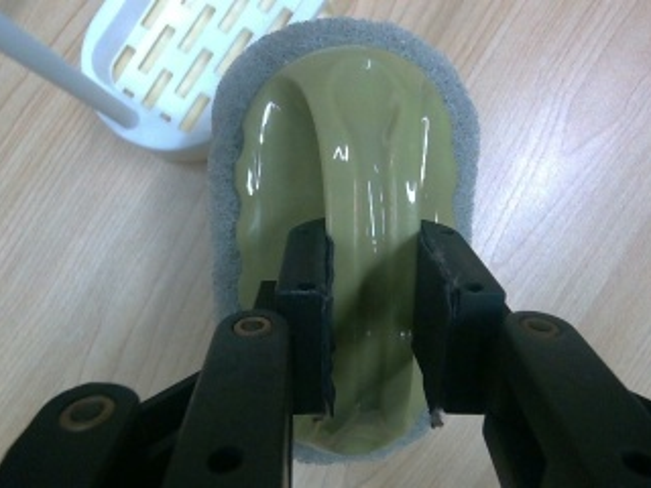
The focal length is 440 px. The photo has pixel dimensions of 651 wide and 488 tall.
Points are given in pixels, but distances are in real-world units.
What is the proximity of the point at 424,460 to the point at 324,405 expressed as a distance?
5.53 inches

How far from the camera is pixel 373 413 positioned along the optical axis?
0.099 metres

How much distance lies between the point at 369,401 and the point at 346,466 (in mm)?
116

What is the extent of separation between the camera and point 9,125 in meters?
0.194

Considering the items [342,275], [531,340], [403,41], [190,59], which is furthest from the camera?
[190,59]

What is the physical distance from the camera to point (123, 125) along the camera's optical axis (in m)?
0.162

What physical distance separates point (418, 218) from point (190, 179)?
0.127 m

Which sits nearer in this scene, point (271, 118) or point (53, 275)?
point (271, 118)

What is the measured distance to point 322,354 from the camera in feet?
0.258

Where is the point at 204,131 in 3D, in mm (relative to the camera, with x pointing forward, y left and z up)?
(171, 47, 44)

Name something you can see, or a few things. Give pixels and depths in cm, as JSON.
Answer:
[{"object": "wooden tabletop", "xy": [611, 153], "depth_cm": 19.4}, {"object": "white slotted plastic rack", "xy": [173, 62], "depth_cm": 18.1}]

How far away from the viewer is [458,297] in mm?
76

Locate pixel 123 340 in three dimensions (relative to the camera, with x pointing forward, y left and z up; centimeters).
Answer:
(19.6, 9.0, -4.3)

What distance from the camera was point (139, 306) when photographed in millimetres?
196

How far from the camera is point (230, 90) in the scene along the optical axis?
0.392 feet

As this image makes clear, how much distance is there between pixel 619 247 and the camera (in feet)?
0.641

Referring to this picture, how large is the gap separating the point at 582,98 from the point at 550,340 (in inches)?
6.62
